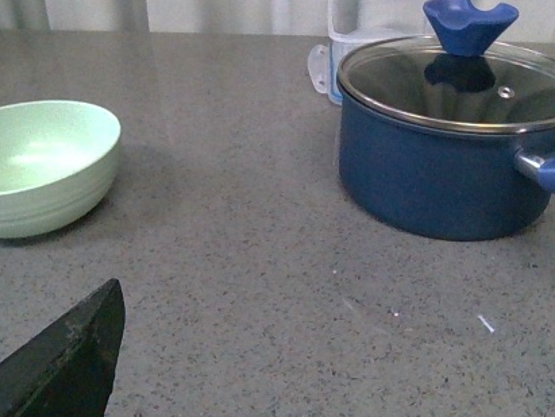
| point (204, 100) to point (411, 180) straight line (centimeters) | 29.4 |
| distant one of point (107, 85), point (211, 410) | point (107, 85) |
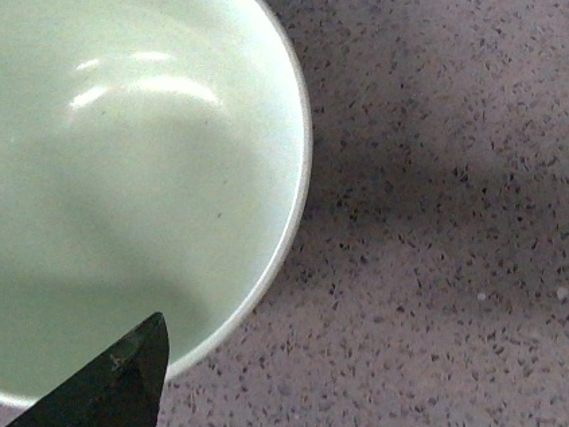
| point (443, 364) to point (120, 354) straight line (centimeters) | 12.1 |
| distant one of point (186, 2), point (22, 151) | point (22, 151) |
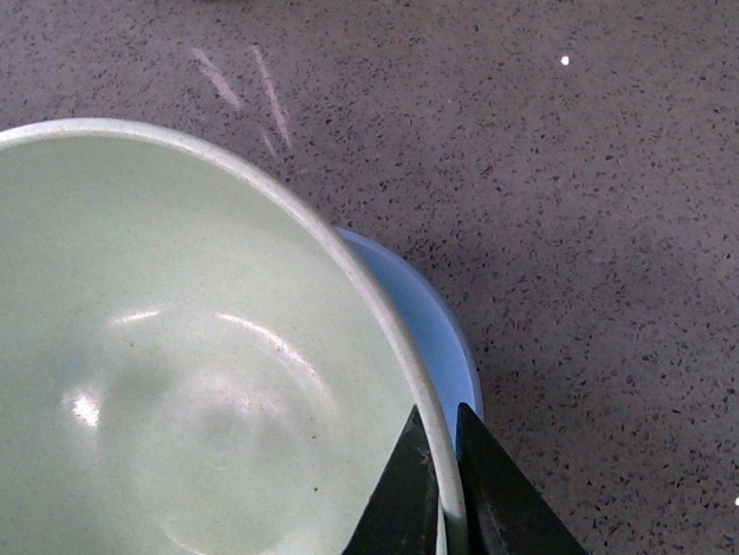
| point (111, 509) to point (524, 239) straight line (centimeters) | 18.0 |
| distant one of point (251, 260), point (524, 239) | point (524, 239) |
